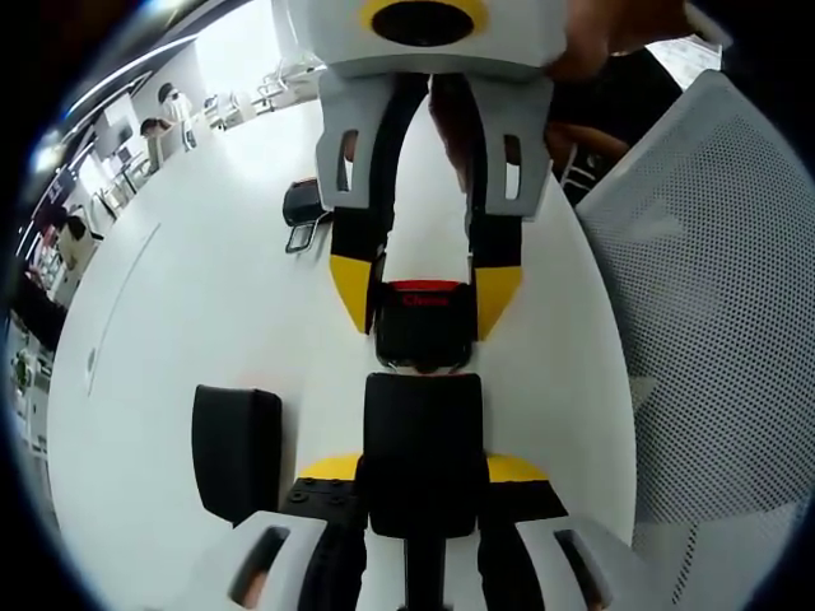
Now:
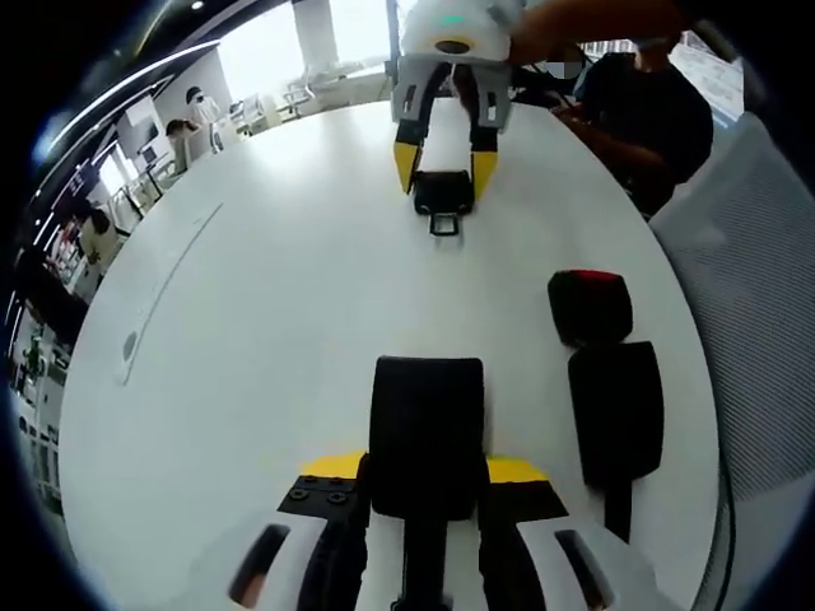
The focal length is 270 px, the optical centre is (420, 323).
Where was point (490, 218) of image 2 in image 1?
hidden
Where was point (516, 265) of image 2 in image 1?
hidden
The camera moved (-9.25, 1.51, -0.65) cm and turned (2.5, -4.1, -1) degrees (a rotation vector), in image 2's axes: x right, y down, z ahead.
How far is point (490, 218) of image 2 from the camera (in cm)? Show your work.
In image 1: hidden, so can't triangulate
Estimated depth ~ 20.4 cm
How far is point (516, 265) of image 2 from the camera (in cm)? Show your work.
In image 1: hidden, so can't triangulate
Estimated depth ~ 17.7 cm
